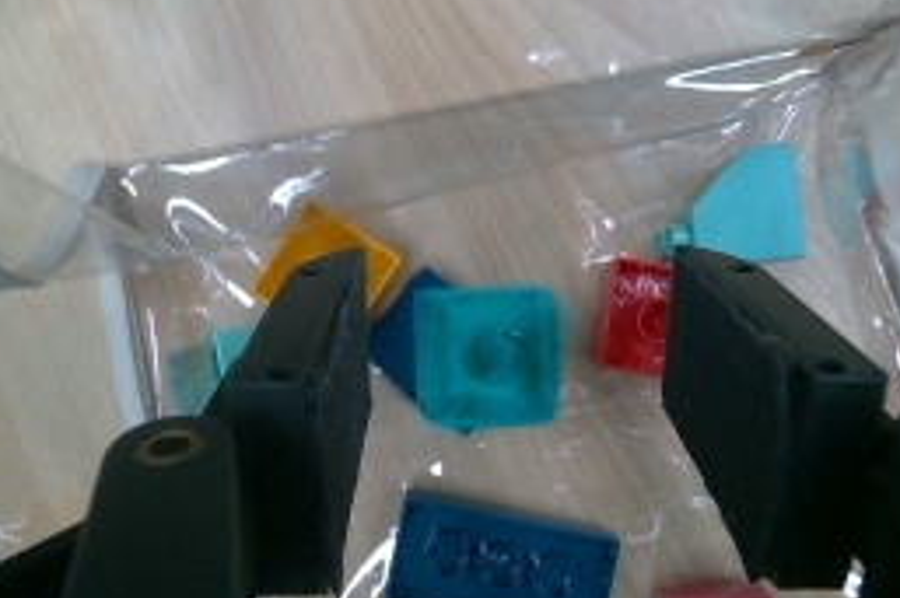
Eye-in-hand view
- If the red brick at x=632, y=312 and the teal square brick at x=495, y=354 were packed in a box in reverse order from how the photo shows them, which side would the red brick at x=632, y=312 be on, left or right?
- Left.
- If you cut the photo in half but wanted to keep the red brick at x=632, y=312, which half would you throw away, right or left?
- Left.
